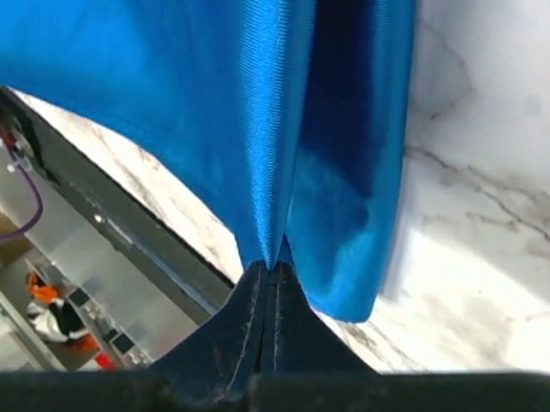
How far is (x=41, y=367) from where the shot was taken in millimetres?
2120

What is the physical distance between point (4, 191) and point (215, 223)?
2.287 feet

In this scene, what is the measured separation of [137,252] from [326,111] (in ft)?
1.164

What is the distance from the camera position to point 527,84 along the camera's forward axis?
122 millimetres

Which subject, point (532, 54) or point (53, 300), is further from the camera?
point (53, 300)

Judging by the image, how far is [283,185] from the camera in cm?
13.4

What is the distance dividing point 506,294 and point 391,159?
0.189 feet

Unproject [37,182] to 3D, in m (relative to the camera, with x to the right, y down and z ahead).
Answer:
(-0.264, -0.026, 0.630)

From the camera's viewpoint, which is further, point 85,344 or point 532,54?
point 85,344

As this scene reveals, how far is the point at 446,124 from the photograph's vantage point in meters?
0.147

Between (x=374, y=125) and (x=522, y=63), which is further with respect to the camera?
(x=374, y=125)

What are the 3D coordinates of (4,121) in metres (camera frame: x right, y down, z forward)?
(-0.249, -0.078, 0.520)

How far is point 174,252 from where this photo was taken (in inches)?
16.66

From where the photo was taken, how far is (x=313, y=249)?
217 mm

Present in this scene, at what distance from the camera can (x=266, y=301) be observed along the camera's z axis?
112mm

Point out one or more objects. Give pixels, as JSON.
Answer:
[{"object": "cloth", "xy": [206, 27]}]

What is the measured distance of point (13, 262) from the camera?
8.322 ft

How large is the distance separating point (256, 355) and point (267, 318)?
0.054ft
